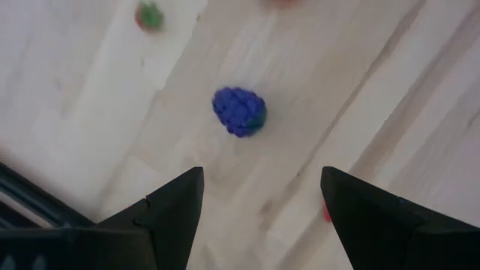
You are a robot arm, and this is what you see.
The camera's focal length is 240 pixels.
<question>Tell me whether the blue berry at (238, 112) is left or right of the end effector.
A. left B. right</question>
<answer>A</answer>
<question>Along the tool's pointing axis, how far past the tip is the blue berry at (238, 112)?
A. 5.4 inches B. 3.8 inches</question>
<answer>A</answer>
